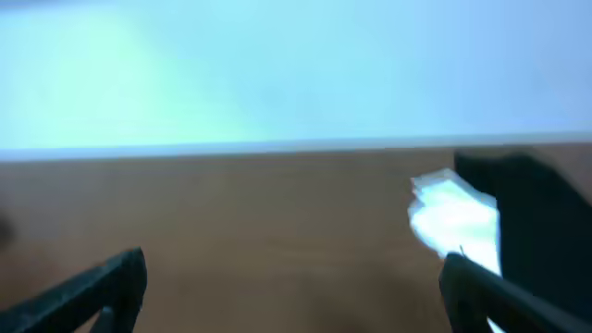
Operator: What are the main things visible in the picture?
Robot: Brown surface, pale blue-green background, white object, black object, dark gripper fingers
Operator: the spot at <285, 102> vs the point at <454, 217>, which is further away
Robot: the spot at <285, 102>
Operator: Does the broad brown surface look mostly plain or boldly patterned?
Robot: Mostly plain
Operator: What distance separates the spot at <456, 155> from the camera? In centimeters, please.
Robot: roughly 60.8 centimeters
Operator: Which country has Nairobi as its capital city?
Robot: Nairobi is the capital of Kenya.
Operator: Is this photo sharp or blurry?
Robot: Blurry
